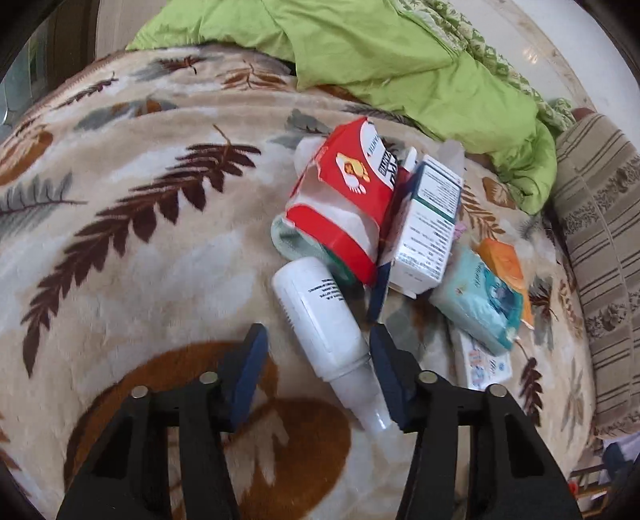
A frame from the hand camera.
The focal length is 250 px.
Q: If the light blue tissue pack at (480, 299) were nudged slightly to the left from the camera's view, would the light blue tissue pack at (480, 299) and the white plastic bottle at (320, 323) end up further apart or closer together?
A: Closer together.
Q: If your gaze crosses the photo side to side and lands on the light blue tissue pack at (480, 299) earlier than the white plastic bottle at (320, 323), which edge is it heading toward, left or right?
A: Left.
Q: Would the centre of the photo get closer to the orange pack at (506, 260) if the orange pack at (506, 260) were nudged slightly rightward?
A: No.
